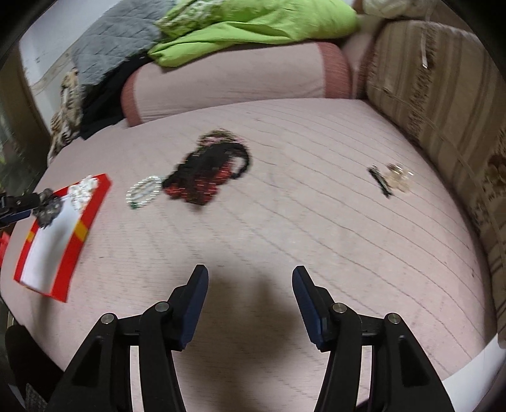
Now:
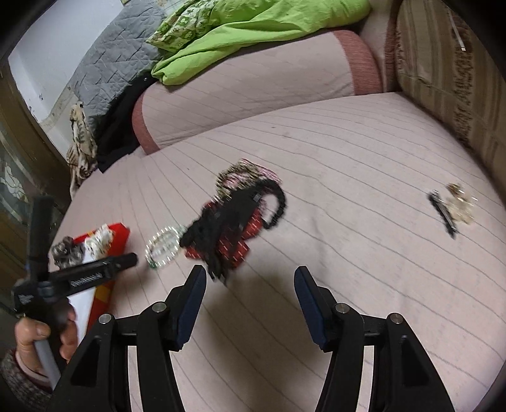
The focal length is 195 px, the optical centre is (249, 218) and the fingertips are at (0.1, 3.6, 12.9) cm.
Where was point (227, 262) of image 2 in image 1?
[199, 195]
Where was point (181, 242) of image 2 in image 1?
[161, 185]
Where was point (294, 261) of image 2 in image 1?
[253, 199]
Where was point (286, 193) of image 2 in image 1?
[251, 157]
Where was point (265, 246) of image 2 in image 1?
[231, 189]
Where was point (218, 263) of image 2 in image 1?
[192, 195]
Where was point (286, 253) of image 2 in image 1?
[247, 194]
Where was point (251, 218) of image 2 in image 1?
[222, 166]
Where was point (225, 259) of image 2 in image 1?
[198, 193]
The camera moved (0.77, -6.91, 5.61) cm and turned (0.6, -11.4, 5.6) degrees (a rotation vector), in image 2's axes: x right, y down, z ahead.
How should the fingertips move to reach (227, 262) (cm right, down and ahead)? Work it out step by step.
Match in image 1: (199, 195)
Lens distortion: small
Corrected for the turn = (199, 195) rotated by (-0.6, 11.4, -5.6) degrees = (237, 201)
Disparity in y = 201 − 262 = -61 px
Pixels from centre = 201 − 218 = -17 px
Depth = (focal length × move down − pixels from centre × move ahead) / disparity = (195 × (-6.91) − (-17) × 5.61) / (-61) = (-1347.45 − (-95.37)) / (-61) = -1252.08 / (-61) = 20.5 cm
Right of the camera ≈ -2.4 cm
Down from the camera ≈ 4.8 cm
Offset = (right, down, depth) − fingertips = (-2.4, 4.8, 20.5) − (0.1, 3.6, 12.9) = (-2.5, 1.2, 7.6) cm
Is that point where the fingertips would close? no
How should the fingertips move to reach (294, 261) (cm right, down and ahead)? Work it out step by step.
Match in image 1: (253, 199)
Lens distortion: small
Corrected for the turn = (253, 199) rotated by (-0.6, 11.4, -5.6) degrees = (291, 198)
Disparity in y = 198 − 261 = -63 px
Pixels from centre = 198 − 218 = -20 px
Depth = (focal length × move down − pixels from centre × move ahead) / disparity = (195 × (-6.91) − (-20) × 5.61) / (-63) = (-1347.45 − (-112.2)) / (-63) = -1235.25 / (-63) = 19.6 cm
Right of the camera ≈ 4.7 cm
Down from the camera ≈ 4.5 cm
Offset = (right, down, depth) − fingertips = (4.7, 4.5, 19.6) − (0.1, 3.6, 12.9) = (4.6, 0.9, 6.7) cm
Is that point where the fingertips would close? no
